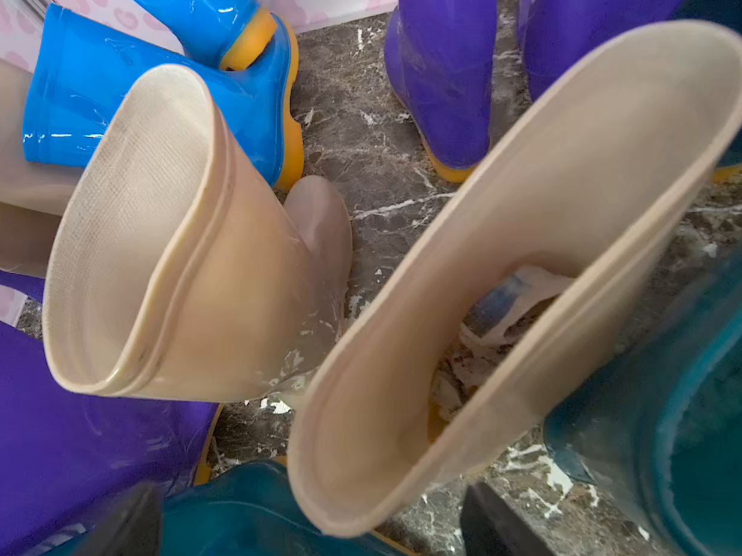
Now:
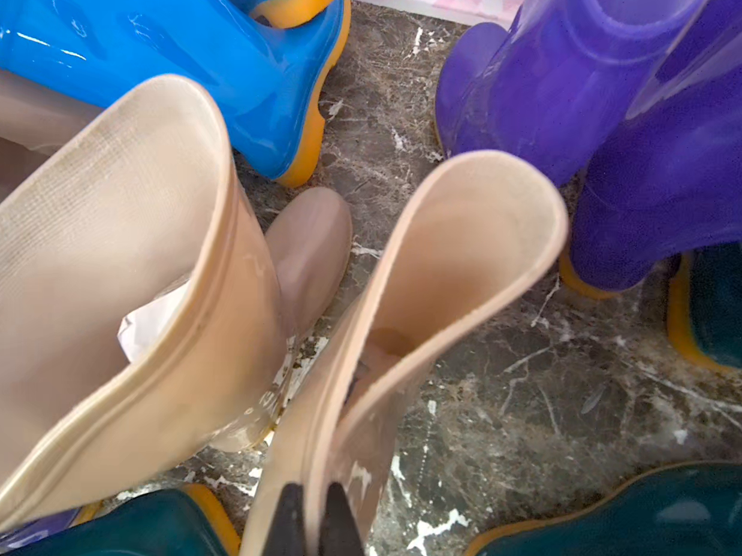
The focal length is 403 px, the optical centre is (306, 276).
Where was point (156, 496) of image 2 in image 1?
[246, 467]
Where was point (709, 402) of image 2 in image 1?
[727, 210]
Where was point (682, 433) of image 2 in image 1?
[712, 247]
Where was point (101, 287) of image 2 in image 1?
[147, 249]
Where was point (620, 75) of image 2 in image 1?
out of view
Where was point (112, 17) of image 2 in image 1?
[113, 100]
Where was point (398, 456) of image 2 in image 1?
hidden
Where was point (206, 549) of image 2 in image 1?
hidden
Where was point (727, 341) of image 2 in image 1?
hidden
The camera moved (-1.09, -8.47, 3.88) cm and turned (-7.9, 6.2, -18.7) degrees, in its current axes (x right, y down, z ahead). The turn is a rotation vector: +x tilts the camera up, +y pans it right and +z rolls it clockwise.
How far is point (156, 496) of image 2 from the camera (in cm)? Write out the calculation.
Same point in image 1: (246, 467)
Lens distortion: small, but non-square pixels can throw off triangulation
Estimated depth ≈ 31.3 cm
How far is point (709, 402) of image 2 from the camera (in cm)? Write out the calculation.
Same point in image 1: (727, 210)
Lens distortion: small, but non-square pixels can throw off triangulation
Estimated depth ≈ 32.5 cm
